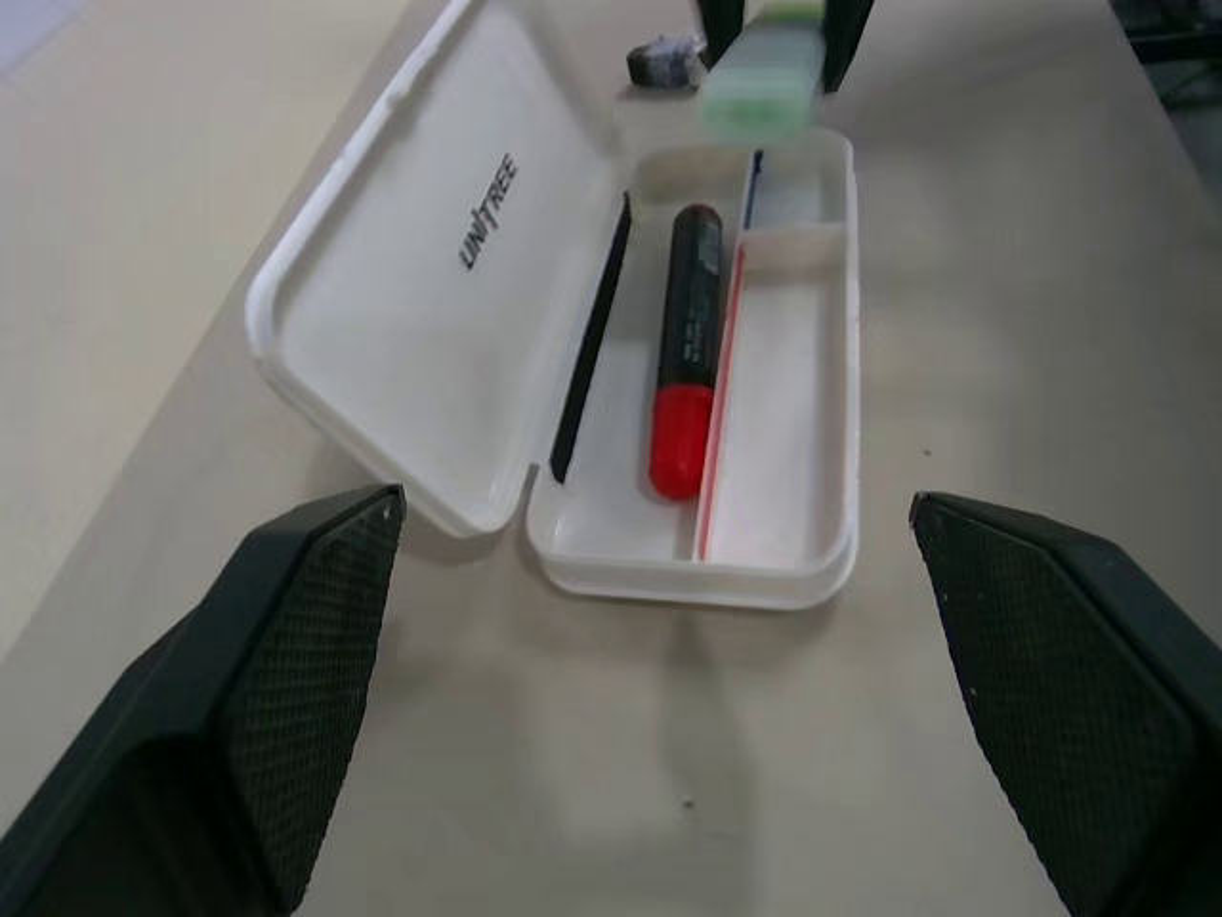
How wide is the red marker at (694, 285) from the gripper's point of view? -> 1.8cm
